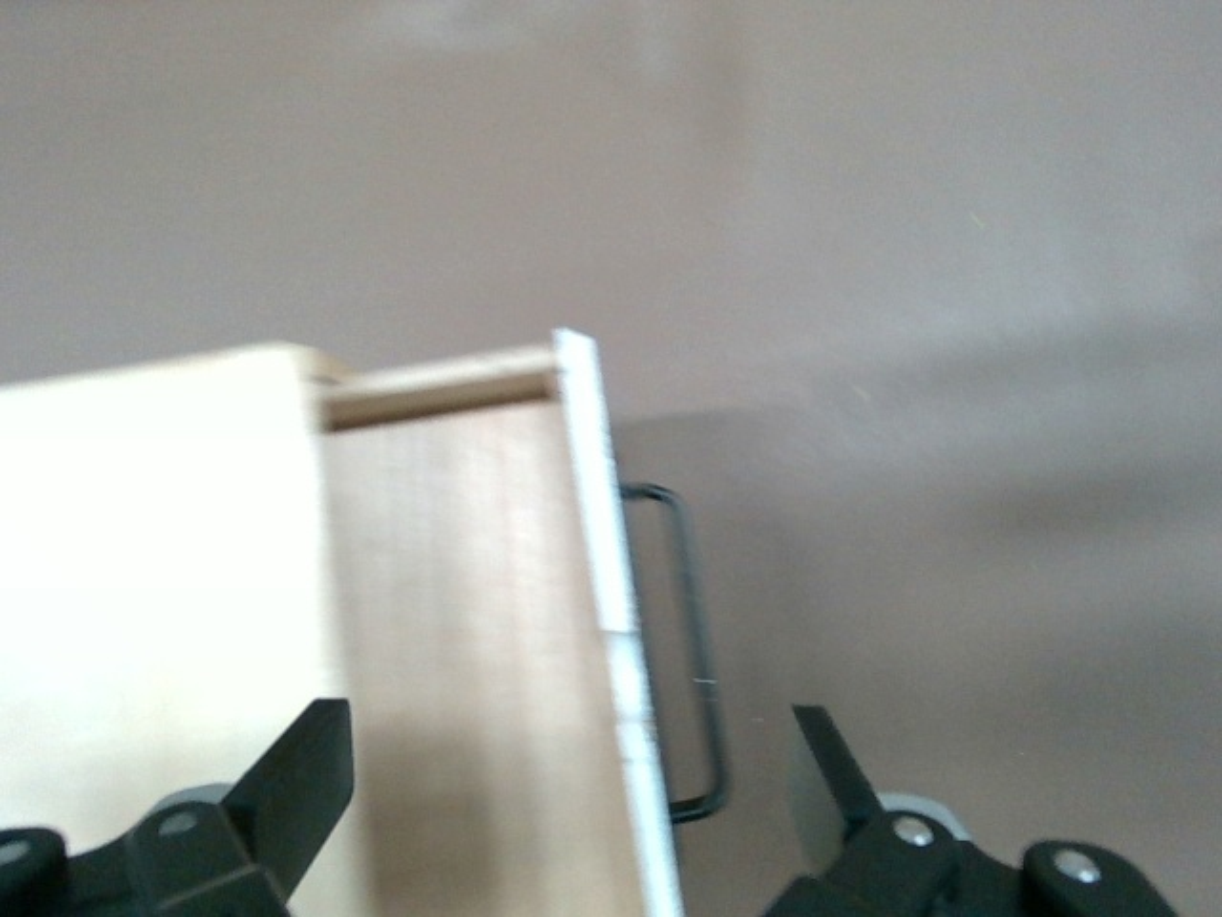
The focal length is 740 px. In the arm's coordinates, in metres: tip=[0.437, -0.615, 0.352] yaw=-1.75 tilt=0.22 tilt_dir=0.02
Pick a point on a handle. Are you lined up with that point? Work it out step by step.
Handle: pixel (699, 650)
Going straight down, the gripper lands at: (609, 661)
Offset right in the picture ≈ 0.049 m
Offset up in the picture ≈ -0.021 m
Picture right, in the arm's axes = (cos(yaw), sin(yaw)) = (cos(-1.75), sin(-1.75)) = (-0.178, -0.984)
Picture up, in the arm's axes = (-sin(yaw), cos(yaw)) = (0.984, -0.178)
Move = offset right * picture right + offset up * picture up = 0.049 * (-0.178, -0.984) + (-0.021) * (0.984, -0.178) = (-0.029, -0.044) m
Target = tip + move = (0.437, -0.615) + (-0.029, -0.044) = (0.408, -0.659) m
Length of the move = sqrt((-0.029)^2 + (-0.044)^2) = 0.053 m
Lined up (within 0.02 m)? 0.053 >= 0.02, so no
